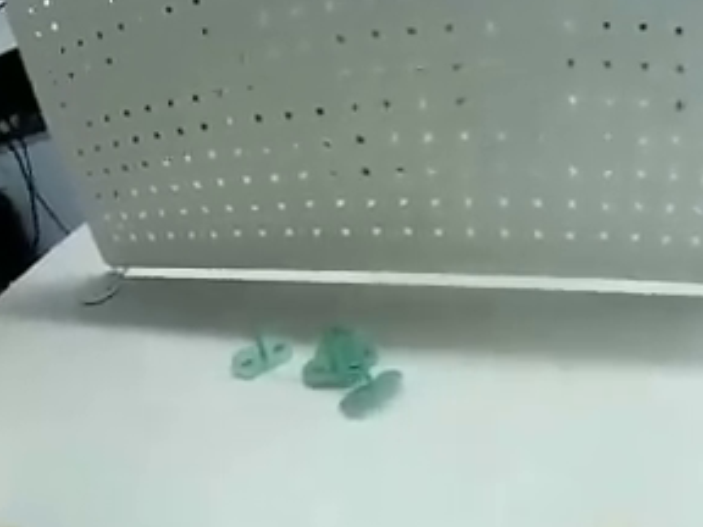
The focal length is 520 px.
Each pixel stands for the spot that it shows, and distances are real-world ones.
line length point (10, 181) to point (289, 10)	2.580 m
excess range of point (54, 184) relative to point (289, 10)	1.935 m
point (162, 291)–point (147, 523) distance	0.272 m
point (555, 267) camera depth	0.386 m
3D distance between point (555, 267) and point (150, 318)	0.361 m
front-most of point (10, 181), point (150, 318)	point (150, 318)
